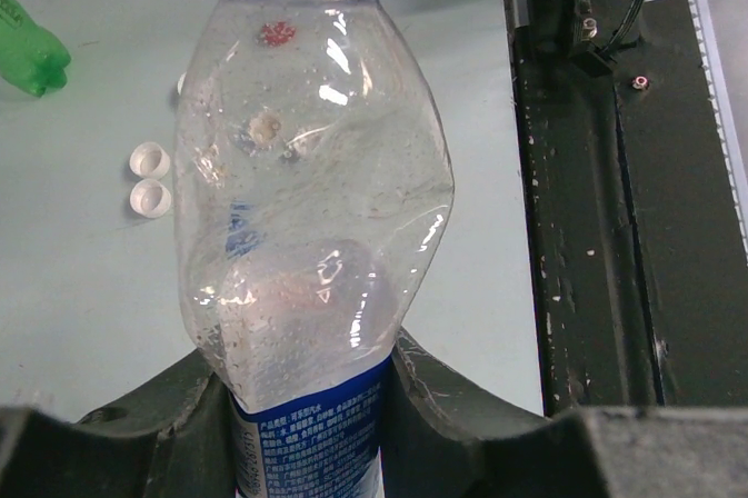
Nudging the white bottle cap at (x=150, y=197) so it sits nearer the image's vertical centre line means moving it which way, right or left?
Right.
Turning the camera which way, left or right, would fail to move the white bottle cap at (x=150, y=197) toward the centre of the frame?
Right.
